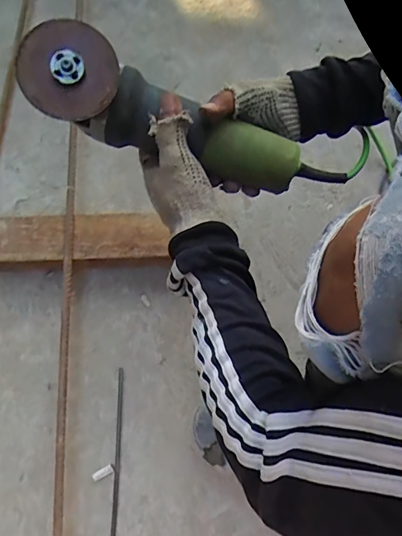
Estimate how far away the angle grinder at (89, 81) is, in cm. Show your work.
Edge pixels: (51, 19), (340, 183)
True size ≈ 34.0 cm
Apparent size = √((340 − 51)² + (183 − 19)²) = 332 px
Focal length ≈ 430 px
Depth = focal length × true size / apparent size = 430 × 34.0 / 332 = 44.0 cm
